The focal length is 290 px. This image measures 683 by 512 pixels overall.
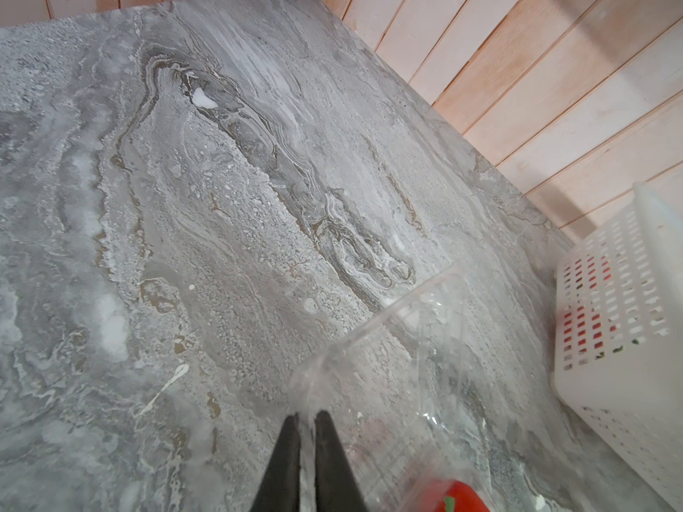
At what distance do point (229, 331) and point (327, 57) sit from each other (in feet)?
1.103

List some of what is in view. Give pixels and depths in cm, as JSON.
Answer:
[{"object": "open container", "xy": [394, 336], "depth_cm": 22.0}]

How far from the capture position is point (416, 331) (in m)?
0.233

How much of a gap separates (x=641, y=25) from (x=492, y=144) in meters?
0.168

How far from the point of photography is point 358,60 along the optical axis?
0.394 metres

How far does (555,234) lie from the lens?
453 mm

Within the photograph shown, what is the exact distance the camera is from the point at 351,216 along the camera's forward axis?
0.833ft

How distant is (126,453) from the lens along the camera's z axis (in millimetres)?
114

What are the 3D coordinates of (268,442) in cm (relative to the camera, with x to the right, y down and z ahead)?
(-3.9, 9.2, 14.6)

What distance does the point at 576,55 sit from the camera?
1.280 feet

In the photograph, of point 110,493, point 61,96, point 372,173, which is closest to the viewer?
point 110,493

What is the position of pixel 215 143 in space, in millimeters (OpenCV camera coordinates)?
(-98, -81, 212)

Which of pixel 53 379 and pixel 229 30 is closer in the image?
pixel 53 379

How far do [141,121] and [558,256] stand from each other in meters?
0.500

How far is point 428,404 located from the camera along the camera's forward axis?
0.208 metres

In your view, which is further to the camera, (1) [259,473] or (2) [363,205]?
(2) [363,205]

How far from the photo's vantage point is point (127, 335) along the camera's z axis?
0.132 meters

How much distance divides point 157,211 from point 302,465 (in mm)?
154
